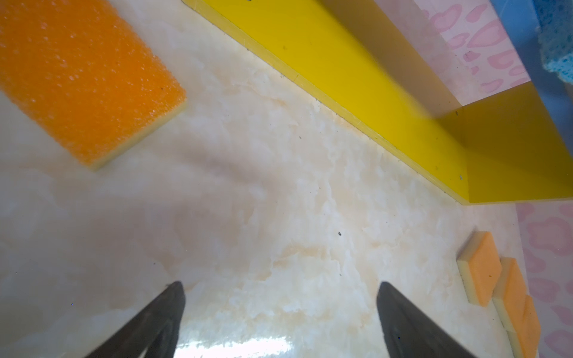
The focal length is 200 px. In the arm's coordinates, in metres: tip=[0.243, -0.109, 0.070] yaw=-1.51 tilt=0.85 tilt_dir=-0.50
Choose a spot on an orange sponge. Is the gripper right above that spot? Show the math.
Orange sponge: pixel (84, 77)
Spot straight below the gripper: (232, 270)
Gap right in the image ≈ -0.093 m
Gap up in the image ≈ 0.103 m
Image right, in the arm's axes = (cos(yaw), sin(yaw)) = (cos(-1.51), sin(-1.51)) = (0.061, -0.998)
Image up, in the arm's axes = (-sin(yaw), cos(yaw)) = (0.998, 0.061)
Move = gap right × image right + gap up × image up = -0.093 × (0.061, -0.998) + 0.103 × (0.998, 0.061) = (0.097, 0.099) m
Goal = tip + move = (0.243, -0.109) + (0.097, 0.099) = (0.340, -0.010) m
Distance to move = √(0.097² + 0.099²) = 0.139 m
Lined up (within 0.02 m)? 0.139 ≥ 0.02, so no
